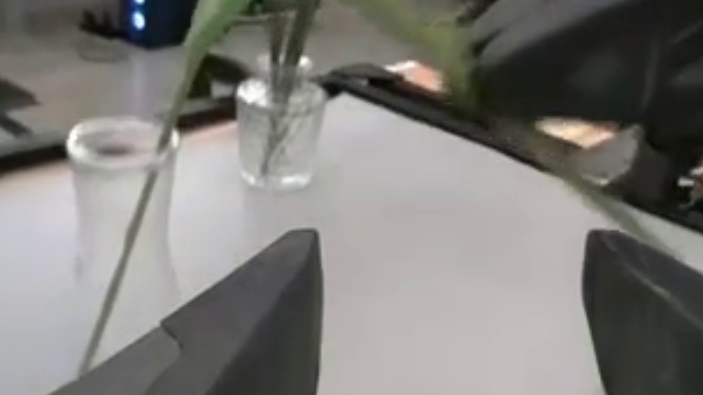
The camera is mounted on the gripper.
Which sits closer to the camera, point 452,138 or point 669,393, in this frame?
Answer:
Point 669,393.
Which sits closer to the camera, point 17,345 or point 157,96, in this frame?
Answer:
Point 17,345.
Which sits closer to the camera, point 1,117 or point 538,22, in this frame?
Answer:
Point 538,22.
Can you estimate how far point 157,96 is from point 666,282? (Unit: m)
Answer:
3.239m.
